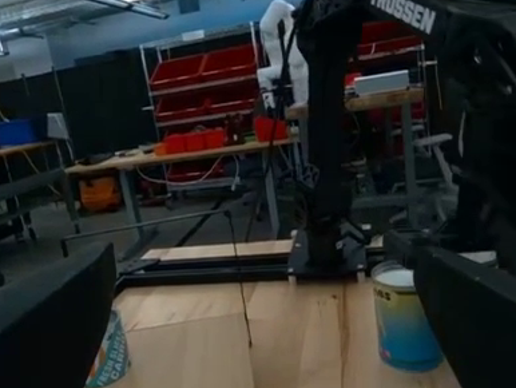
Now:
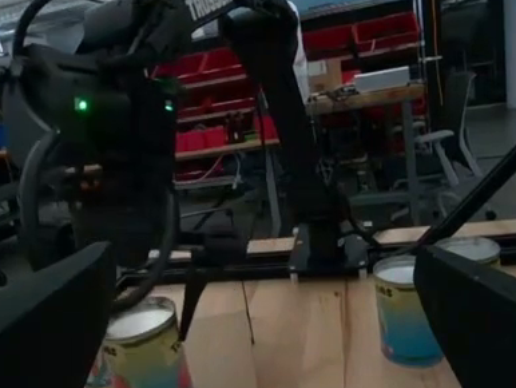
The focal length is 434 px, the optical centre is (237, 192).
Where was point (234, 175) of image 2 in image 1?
[233, 177]
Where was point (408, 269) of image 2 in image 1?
[407, 272]
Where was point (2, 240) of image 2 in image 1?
[0, 239]
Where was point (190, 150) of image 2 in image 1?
[189, 151]
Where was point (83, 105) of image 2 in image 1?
moved
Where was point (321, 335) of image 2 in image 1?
[319, 338]
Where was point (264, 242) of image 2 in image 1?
[262, 244]
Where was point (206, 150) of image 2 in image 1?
[205, 151]
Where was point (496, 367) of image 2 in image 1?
on the gripper
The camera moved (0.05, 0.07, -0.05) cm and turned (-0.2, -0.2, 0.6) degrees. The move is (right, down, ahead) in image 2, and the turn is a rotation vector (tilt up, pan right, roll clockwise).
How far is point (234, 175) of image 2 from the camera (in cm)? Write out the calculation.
In image 1: (233, 177)
Lens distortion: small
With the camera's turn undone = (233, 177) rotated by (0.2, 0.2, -0.6) degrees = (234, 176)
Shift in y = 176 - 175 = 1 px, too small to triangulate
Estimated depth ≈ 347.9 cm
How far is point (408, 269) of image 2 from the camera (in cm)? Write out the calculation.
In image 1: (407, 272)
Lens distortion: small
With the camera's turn undone = (407, 272) rotated by (0.2, 0.2, -0.6) degrees = (409, 269)
Shift in x = 409 - 408 = 1 px, too small to triangulate
Estimated depth ≈ 45.5 cm
